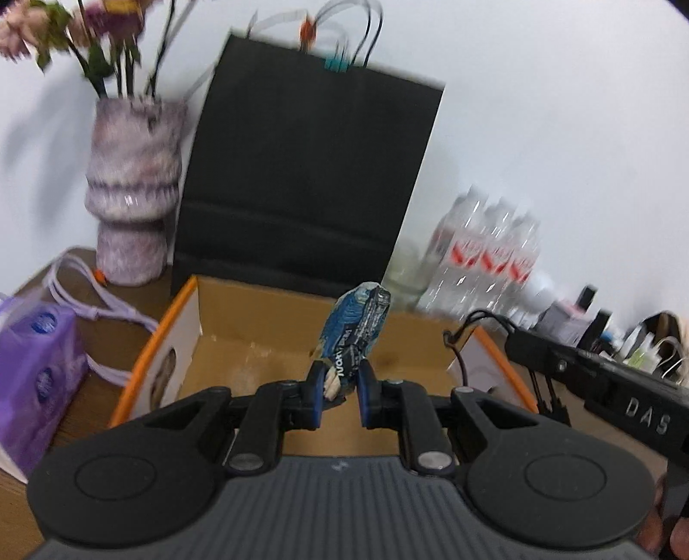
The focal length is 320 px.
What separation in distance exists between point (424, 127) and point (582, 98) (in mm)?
427

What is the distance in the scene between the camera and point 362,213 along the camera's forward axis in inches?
14.05

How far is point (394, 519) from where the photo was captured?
43 millimetres

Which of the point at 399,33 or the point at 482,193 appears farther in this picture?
the point at 482,193

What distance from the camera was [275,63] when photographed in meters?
0.28

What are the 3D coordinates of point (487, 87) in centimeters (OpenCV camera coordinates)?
(23.0, -31.8, 39.7)

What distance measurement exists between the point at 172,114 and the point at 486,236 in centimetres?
47.4

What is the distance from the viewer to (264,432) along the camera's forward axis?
7.1 cm

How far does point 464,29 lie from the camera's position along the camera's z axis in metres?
0.35

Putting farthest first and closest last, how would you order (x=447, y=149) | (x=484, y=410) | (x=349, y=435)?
(x=447, y=149) → (x=349, y=435) → (x=484, y=410)

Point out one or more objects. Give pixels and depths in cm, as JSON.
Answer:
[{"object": "cardboard box", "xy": [190, 327], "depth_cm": 28.5}]

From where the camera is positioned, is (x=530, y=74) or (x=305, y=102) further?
(x=530, y=74)

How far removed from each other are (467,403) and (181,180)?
16.60 inches

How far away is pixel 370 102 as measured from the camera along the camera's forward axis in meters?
0.31

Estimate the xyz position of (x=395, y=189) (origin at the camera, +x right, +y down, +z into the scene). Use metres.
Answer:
(0.061, -0.112, 0.346)

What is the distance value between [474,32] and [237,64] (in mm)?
367

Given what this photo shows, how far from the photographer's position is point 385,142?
1.065ft

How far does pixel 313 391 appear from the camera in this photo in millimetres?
103
